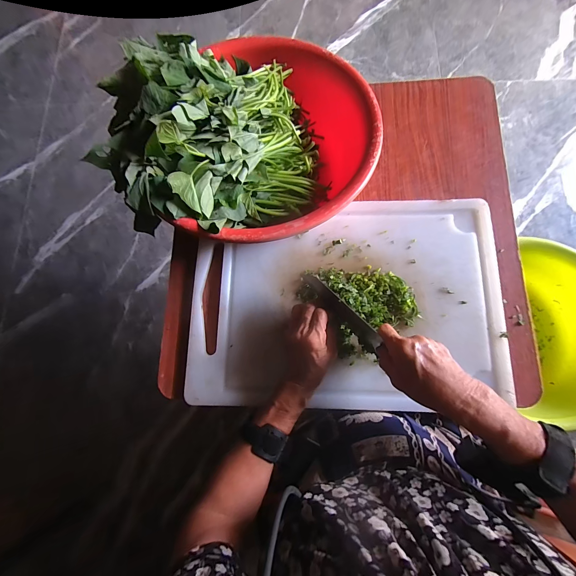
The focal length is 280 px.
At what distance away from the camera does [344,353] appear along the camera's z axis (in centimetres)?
41.8

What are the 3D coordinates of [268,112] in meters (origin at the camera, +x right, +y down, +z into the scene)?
(-0.026, -0.240, 0.380)

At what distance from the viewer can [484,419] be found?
0.894 feet

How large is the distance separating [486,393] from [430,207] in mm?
300

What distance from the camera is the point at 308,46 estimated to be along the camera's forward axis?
41.9 cm

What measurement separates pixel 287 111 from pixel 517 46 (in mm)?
1300

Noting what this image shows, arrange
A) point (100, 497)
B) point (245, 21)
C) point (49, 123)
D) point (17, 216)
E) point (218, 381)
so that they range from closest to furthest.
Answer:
point (218, 381) → point (100, 497) → point (17, 216) → point (49, 123) → point (245, 21)

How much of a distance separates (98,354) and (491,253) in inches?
40.47

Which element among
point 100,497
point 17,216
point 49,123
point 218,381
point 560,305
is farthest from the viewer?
point 49,123

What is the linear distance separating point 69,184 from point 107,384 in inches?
28.41

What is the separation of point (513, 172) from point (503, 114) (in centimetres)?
23.5

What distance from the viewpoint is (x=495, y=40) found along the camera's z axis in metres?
1.087

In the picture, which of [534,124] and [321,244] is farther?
[534,124]

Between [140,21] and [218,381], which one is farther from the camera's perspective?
[140,21]

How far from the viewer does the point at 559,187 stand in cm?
96.7

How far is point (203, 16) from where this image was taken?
1150 mm

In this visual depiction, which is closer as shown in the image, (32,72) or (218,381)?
(218,381)

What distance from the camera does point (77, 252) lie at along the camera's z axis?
0.927 meters

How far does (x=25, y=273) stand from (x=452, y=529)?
47.21 inches

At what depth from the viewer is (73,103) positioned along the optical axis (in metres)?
1.064

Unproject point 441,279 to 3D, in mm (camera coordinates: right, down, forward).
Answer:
(242, -13, 439)

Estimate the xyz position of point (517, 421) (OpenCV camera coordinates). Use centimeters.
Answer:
(22.6, 13.1, 27.4)

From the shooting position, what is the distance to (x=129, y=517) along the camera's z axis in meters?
0.804
